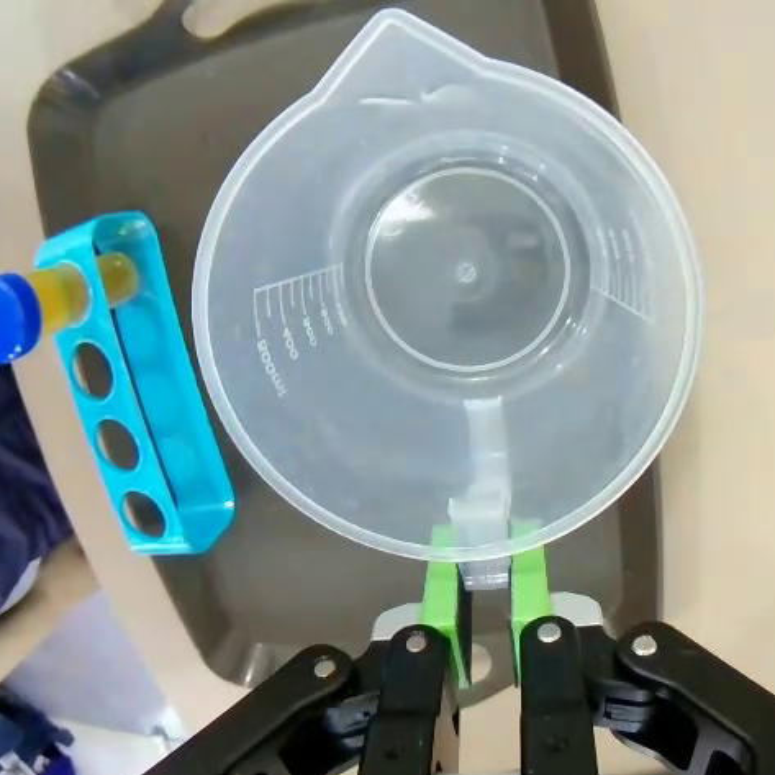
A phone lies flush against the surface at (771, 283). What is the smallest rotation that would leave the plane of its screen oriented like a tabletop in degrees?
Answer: 0
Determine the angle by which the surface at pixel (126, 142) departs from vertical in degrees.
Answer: 89
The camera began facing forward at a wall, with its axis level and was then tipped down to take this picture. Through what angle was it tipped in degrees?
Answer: 69
